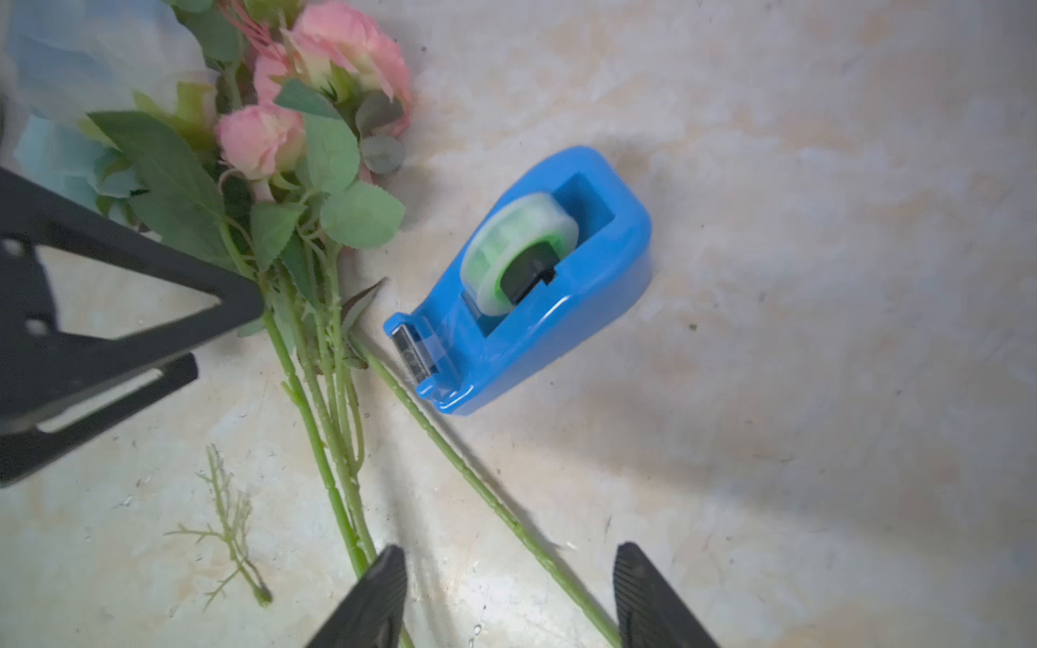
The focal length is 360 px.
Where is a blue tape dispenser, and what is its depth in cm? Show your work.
Pixel: (549, 271)
Endpoints: (411, 374), (633, 195)
Size in the image = √((633 - 411)² + (374 - 195)²) = 285 px
True size ≈ 10.6 cm
Depth = focal length × true size / size in the image = 360 × 10.6 / 285 = 13.4 cm
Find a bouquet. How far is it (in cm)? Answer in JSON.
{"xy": [214, 120], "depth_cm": 17.4}
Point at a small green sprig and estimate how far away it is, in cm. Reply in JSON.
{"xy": [232, 503], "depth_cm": 21.9}
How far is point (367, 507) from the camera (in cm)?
19.4
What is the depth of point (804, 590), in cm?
13.9
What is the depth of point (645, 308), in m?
0.166
